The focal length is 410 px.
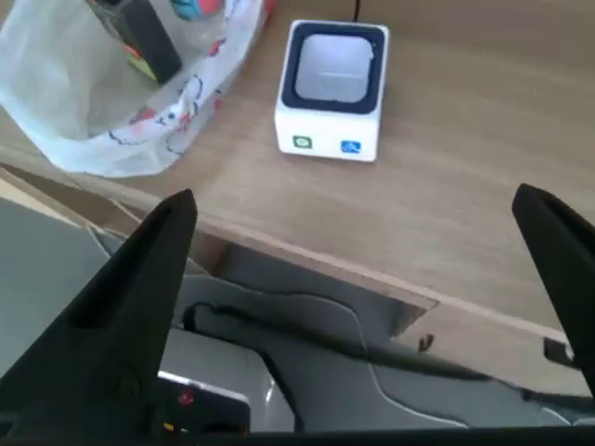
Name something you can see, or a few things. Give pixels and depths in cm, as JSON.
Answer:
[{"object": "scanner", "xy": [332, 89], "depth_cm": 36.2}, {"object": "bag", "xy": [112, 105], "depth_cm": 44.9}]

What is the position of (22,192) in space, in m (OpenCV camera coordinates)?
(-0.619, -0.069, 0.949)

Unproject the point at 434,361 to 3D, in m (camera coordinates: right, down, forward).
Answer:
(0.350, 0.352, 1.008)

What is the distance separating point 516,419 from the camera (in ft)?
3.10

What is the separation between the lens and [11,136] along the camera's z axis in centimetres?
45.1

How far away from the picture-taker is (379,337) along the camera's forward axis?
1038 millimetres

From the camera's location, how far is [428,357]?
101.3cm

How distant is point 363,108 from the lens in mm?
351

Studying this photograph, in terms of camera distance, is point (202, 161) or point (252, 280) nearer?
point (202, 161)

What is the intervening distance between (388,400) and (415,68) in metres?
0.83

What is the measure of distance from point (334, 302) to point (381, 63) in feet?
2.63

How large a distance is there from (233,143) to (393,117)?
168 mm

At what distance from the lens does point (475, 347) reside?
610mm

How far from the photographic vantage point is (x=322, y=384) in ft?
3.34

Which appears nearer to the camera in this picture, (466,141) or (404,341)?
(466,141)

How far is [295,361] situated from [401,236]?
0.76 metres

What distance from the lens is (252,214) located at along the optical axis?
0.39 meters

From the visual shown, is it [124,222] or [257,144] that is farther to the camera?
[124,222]
